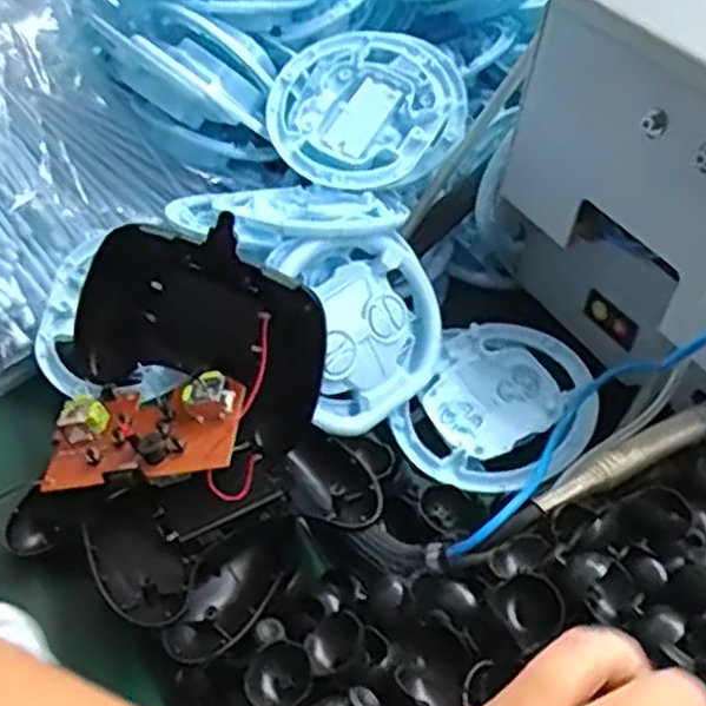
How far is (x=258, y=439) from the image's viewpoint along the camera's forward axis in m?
0.408

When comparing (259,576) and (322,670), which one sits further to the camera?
(259,576)

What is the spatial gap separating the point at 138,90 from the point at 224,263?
191mm

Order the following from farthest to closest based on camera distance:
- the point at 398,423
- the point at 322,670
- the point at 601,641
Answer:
the point at 398,423
the point at 322,670
the point at 601,641

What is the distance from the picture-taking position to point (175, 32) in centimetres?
54.9

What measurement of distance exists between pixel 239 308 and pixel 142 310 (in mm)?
52

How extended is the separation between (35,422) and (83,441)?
0.274ft

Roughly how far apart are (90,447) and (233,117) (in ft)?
0.752

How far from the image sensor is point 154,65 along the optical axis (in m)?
0.483

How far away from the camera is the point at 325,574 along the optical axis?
1.243 feet

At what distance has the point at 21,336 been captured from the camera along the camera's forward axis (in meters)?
0.453

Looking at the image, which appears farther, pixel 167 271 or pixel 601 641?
pixel 167 271

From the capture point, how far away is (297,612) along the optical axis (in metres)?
0.361

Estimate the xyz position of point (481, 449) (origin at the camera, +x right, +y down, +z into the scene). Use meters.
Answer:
(0.064, 0.049, 0.431)

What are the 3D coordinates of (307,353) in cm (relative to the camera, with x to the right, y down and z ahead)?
(-2.1, 0.0, 38.8)

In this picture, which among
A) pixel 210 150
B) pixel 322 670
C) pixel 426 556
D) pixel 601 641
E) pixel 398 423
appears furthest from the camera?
pixel 210 150

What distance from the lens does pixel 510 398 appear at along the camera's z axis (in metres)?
0.458

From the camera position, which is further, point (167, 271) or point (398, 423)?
point (398, 423)

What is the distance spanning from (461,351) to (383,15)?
10.64 inches

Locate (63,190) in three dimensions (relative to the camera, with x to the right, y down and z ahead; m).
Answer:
(-0.170, -0.095, 0.493)

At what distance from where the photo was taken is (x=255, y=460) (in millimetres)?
404

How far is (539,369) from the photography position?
1.510ft

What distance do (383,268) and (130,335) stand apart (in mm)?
135
